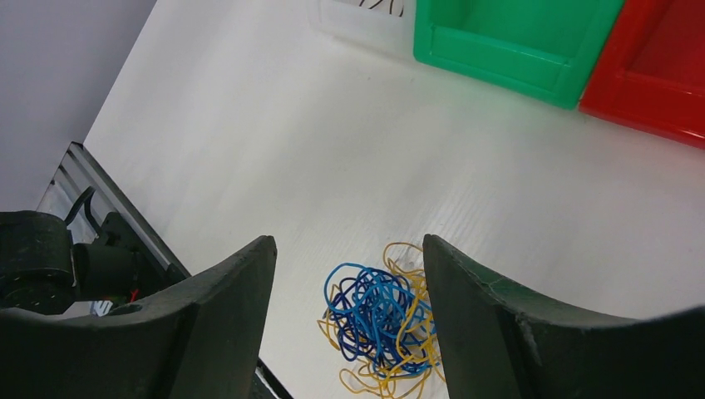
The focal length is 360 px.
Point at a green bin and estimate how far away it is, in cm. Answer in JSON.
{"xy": [547, 61], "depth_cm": 21.3}
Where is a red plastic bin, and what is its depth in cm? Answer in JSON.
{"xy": [644, 93], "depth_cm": 18.8}
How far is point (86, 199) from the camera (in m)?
0.525
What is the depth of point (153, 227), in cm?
44.1
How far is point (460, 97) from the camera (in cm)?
28.2
